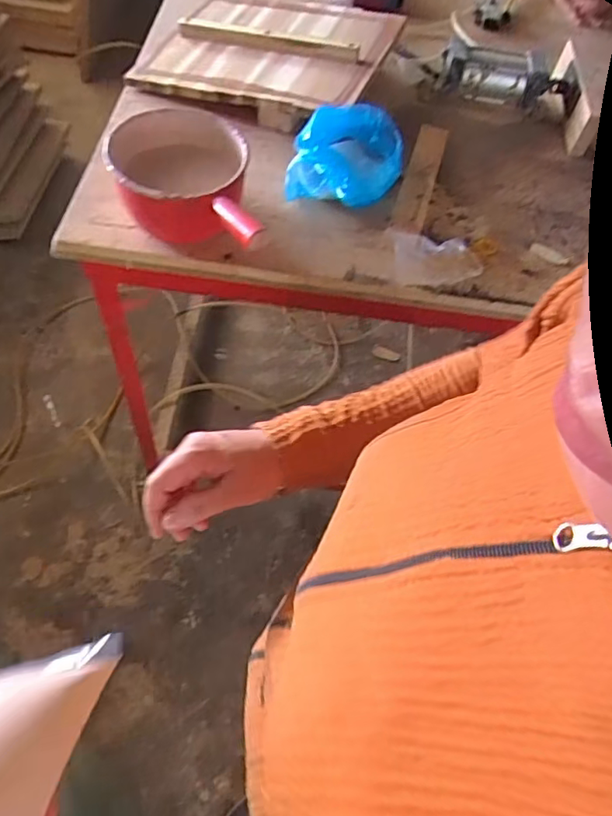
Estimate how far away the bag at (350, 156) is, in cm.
89.6
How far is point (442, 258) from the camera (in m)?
0.805
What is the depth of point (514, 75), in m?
1.004
